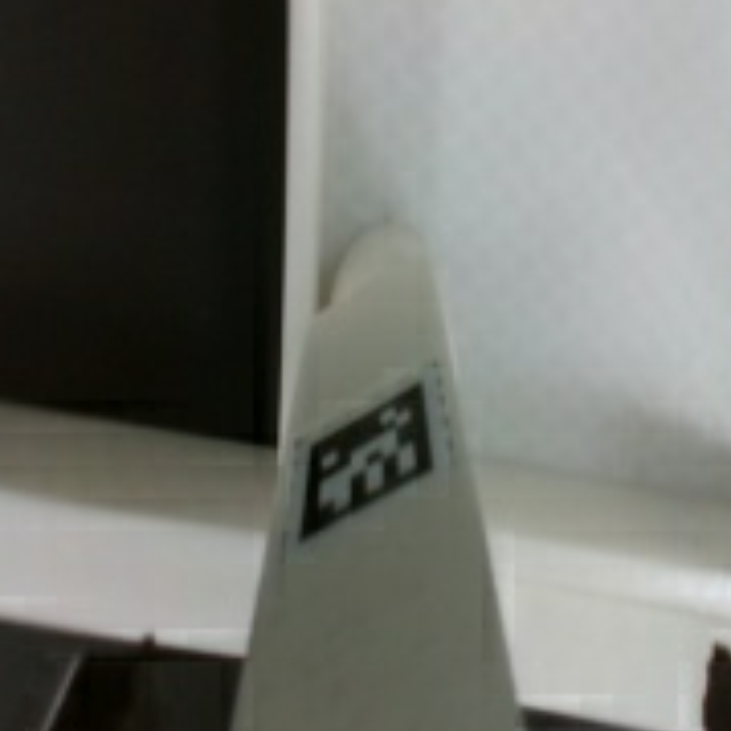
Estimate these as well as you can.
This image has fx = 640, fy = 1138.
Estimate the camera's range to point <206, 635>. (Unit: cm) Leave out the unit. 16.7
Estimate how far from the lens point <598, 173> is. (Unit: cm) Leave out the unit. 16.7
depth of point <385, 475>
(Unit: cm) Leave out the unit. 9.3
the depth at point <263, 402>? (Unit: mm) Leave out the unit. 183
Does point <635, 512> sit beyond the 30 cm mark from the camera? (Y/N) N.
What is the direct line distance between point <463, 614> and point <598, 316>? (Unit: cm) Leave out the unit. 12.0
